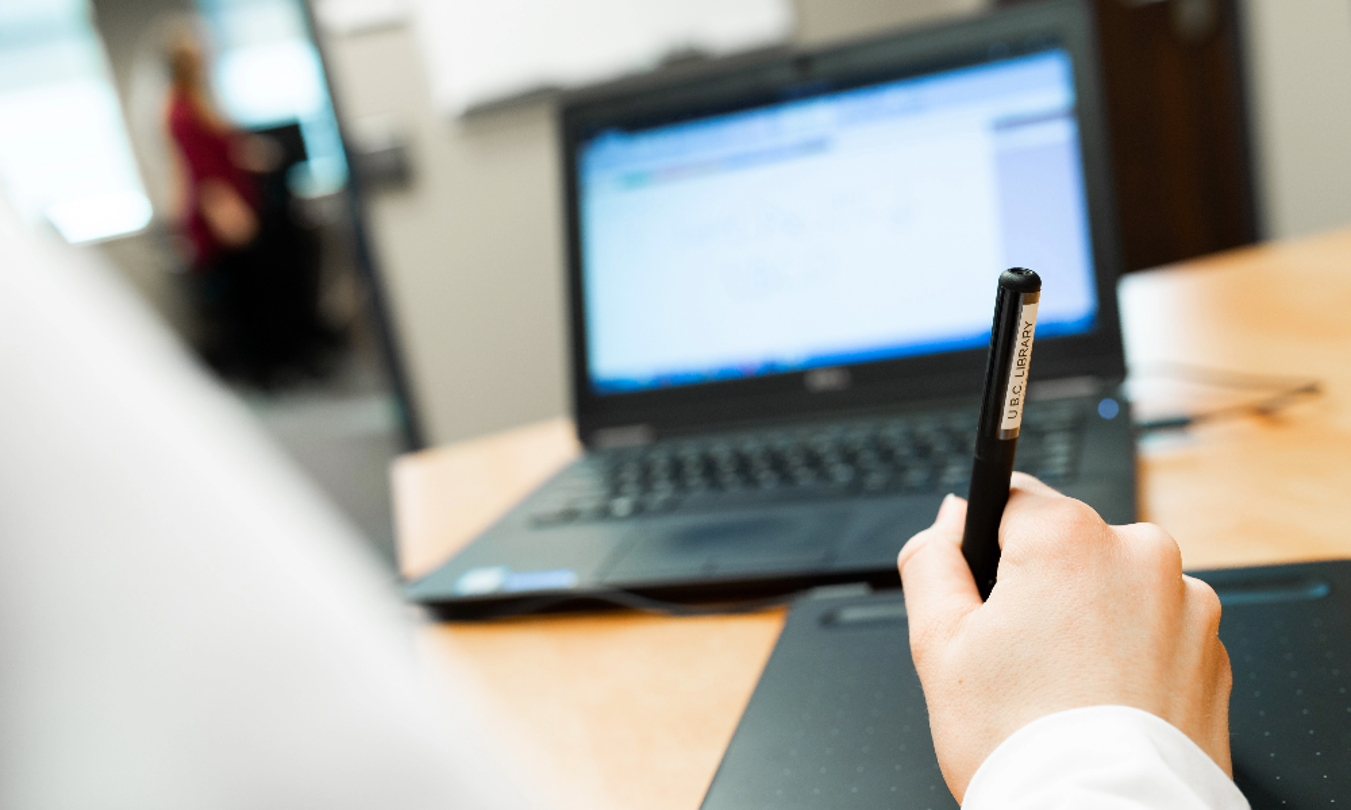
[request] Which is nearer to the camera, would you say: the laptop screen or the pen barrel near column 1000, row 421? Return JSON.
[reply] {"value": "pen barrel"}
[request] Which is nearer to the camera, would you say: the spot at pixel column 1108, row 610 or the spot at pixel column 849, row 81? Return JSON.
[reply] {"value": "spot at pixel column 1108, row 610"}
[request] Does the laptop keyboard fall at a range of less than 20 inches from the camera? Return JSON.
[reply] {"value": false}
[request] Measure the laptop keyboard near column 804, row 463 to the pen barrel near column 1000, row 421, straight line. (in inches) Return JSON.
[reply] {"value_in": 9.7}
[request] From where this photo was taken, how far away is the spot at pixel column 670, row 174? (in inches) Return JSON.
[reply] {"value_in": 28.8}
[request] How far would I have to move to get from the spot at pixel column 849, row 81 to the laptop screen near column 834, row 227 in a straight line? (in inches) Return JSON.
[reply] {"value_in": 3.2}
